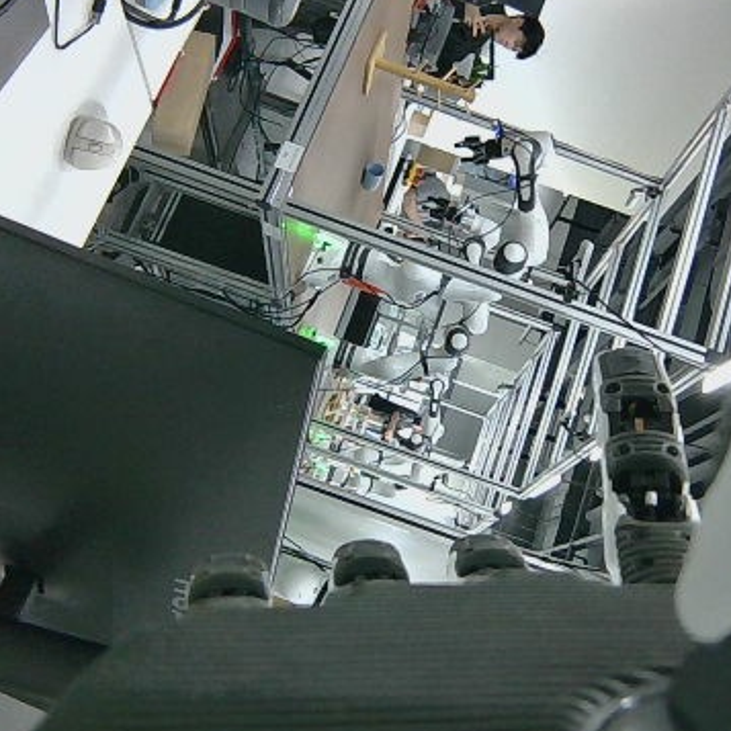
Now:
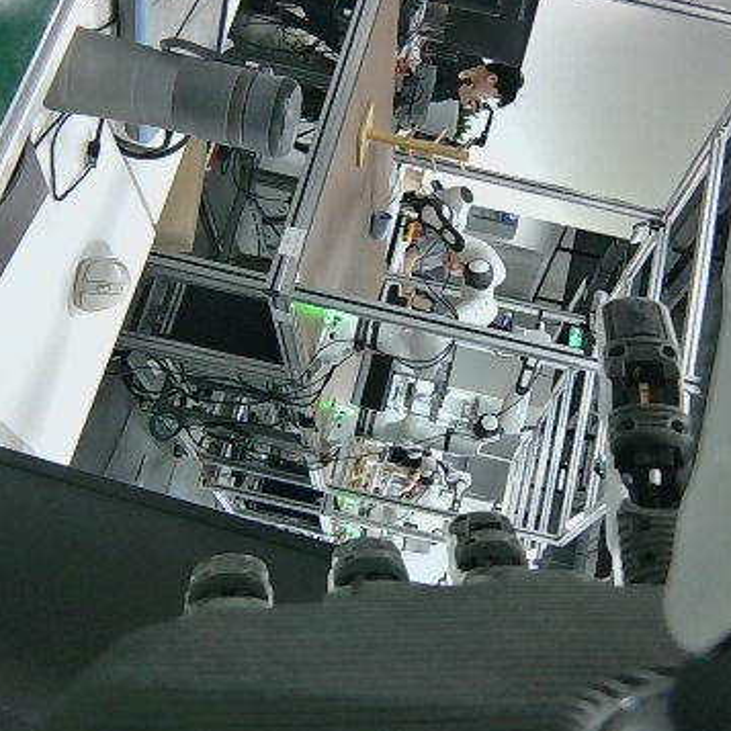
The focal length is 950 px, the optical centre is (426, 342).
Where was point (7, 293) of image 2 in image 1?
out of view
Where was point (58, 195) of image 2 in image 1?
[59, 43]
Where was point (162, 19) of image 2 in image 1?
out of view
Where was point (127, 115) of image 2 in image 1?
out of view
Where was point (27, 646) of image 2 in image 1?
out of view
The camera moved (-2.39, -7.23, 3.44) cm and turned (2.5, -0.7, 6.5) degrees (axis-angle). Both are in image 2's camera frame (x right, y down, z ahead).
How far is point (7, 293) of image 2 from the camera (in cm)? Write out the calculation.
In image 1: out of view, so can't triangulate
Depth ≈ 90.0 cm
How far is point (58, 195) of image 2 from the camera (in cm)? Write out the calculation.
In image 1: (59, 43)
Lens distortion: small
With the camera's turn undone = (59, 43) rotated by (-2.5, 0.7, -6.5) degrees = (48, 131)
Shift in y = 131 - 195 = -64 px
Pixels from centre = 131 - 342 = -211 px
Depth = (focal length × move down - pixels from centre × move ahead) / shift = (950 × (-7.23) - (-211) × 3.44) / (-64) = (-6868.5 - (-725.84)) / (-64) = -6142.66 / (-64) = 96.0 cm
